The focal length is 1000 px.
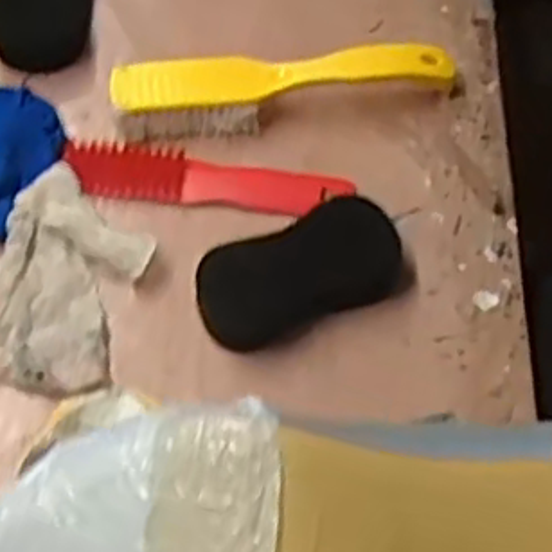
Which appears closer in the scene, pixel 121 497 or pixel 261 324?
pixel 121 497

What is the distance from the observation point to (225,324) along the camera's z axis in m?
0.606

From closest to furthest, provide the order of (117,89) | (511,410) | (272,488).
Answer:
1. (272,488)
2. (511,410)
3. (117,89)

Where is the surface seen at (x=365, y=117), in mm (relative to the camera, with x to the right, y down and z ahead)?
(61, -108, 682)

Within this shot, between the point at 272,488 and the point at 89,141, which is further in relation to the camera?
the point at 89,141

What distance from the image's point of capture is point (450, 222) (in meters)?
0.650

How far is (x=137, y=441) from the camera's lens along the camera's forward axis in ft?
0.933

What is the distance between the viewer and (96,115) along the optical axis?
0.679 m

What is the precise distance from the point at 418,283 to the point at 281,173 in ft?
0.377

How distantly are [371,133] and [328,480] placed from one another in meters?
0.435

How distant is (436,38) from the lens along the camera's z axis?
71.0 centimetres

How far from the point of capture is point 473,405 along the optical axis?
23.49 inches

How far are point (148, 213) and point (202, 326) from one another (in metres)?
0.091

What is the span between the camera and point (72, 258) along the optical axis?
24.73 inches

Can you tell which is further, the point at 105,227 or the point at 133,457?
the point at 105,227

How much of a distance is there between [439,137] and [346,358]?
0.170 metres

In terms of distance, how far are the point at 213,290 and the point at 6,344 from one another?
0.129m

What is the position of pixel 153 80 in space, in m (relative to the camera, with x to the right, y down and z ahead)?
(-0.079, -0.126, 0.648)

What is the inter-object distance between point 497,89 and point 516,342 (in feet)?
0.637

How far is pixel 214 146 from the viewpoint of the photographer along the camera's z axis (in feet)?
2.191

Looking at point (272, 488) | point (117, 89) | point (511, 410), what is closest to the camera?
point (272, 488)

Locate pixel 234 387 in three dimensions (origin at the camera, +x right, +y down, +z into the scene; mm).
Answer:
(-25, 66, 596)

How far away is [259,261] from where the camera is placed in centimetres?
61.0
